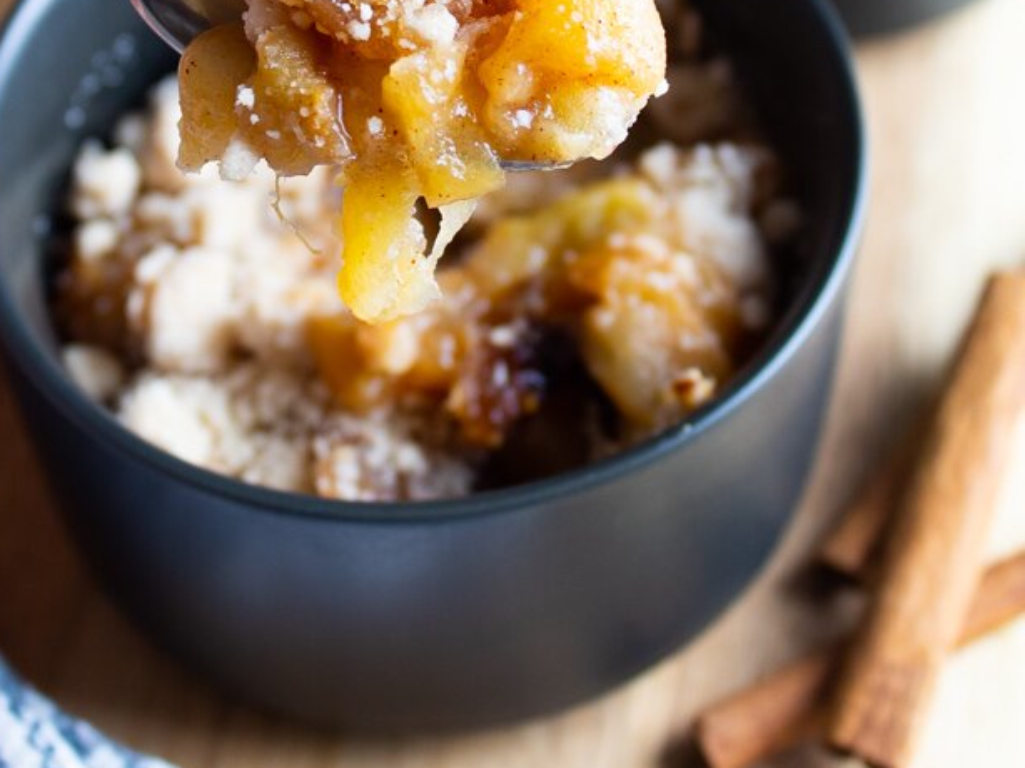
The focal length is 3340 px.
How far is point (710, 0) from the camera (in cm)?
43.3
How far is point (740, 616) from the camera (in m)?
0.42
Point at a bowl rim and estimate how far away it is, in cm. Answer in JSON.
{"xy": [463, 506], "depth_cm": 36.4}
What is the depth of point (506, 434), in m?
0.40
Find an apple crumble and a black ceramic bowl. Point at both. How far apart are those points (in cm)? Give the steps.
Apple crumble: at (493, 334), depth ≈ 39.9 cm
Black ceramic bowl: at (476, 555), depth ≈ 37.0 cm
Difference in the image plane ≈ 2.1 cm
Depth difference = 39.9 − 37.0 = 2.9 cm
Straight-line distance = √(difference in the image plane² + depth difference²) = √(2.1² + 2.9²) = 3.6 cm
